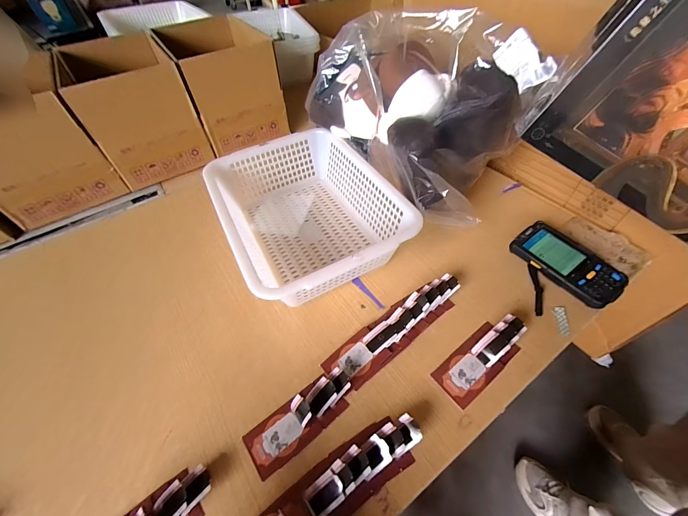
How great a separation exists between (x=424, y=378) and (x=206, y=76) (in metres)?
0.705

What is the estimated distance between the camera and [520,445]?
3.290 ft

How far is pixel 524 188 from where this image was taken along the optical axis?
627mm

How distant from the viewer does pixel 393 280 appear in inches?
19.59

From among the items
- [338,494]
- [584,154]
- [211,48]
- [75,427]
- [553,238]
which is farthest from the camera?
[211,48]

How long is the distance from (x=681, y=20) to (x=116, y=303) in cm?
117.8

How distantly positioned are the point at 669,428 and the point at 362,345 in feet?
2.650

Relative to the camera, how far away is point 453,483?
0.845 meters

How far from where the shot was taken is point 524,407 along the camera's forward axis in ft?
3.418

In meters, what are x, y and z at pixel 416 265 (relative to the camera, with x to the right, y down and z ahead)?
(0.126, 0.014, 0.515)

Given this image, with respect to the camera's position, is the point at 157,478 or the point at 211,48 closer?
the point at 157,478

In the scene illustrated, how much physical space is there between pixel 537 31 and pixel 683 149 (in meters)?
0.386

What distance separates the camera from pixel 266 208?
620mm

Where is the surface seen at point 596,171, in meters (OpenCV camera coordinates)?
(0.213, -0.073, 0.251)

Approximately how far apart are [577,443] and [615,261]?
0.832 m

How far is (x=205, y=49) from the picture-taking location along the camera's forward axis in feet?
2.748

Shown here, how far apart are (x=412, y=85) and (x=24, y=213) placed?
762 millimetres

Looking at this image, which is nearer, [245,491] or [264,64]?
[245,491]

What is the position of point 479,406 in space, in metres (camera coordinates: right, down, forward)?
(0.169, 0.184, 0.369)

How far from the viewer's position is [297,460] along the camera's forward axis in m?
0.347

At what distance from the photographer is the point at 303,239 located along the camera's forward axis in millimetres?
560

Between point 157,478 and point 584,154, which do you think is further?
point 157,478

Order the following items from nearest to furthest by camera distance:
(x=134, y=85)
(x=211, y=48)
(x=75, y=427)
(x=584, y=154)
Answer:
(x=584, y=154) < (x=75, y=427) < (x=134, y=85) < (x=211, y=48)
